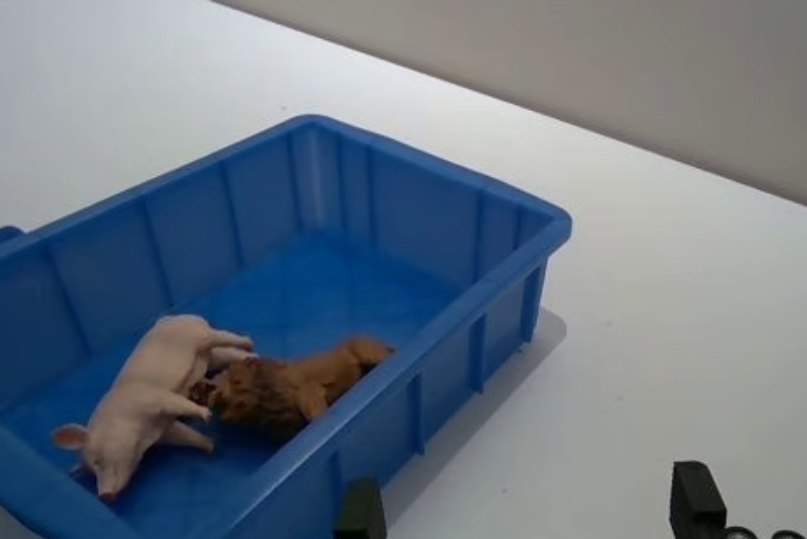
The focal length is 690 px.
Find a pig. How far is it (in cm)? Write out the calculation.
Location: (142, 409)
Endpoints: (97, 477), (234, 333)
Apparent size = sqrt((234 - 97)^2 + (477 - 333)^2) = 199 px
Physical size: about 8.1 cm
Distance from the camera = focal length * physical size / apparent size = 690 * 8.1 / 199 = 28.1 cm
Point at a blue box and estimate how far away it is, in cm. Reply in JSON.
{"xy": [318, 232], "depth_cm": 42.7}
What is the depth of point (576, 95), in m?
0.581
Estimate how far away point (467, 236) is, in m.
0.379
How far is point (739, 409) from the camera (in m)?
0.353
